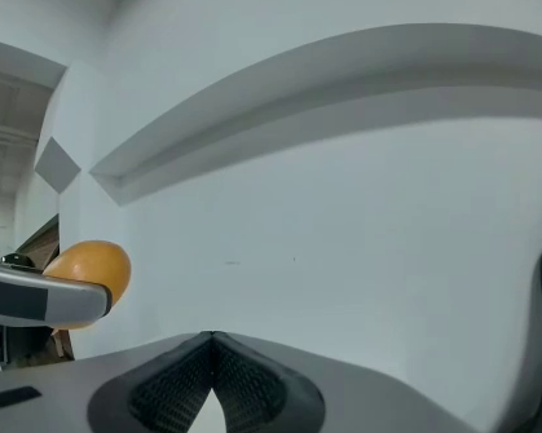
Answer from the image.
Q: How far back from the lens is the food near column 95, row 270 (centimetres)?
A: 9.9 cm.
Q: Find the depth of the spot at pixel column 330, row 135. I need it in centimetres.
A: 49.3 cm.
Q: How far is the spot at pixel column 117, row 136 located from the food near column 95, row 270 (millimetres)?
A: 695 mm.
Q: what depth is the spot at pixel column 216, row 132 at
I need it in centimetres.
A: 59.6 cm.
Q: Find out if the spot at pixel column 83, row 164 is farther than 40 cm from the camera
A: Yes.
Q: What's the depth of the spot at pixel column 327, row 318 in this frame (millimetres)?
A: 448 mm.
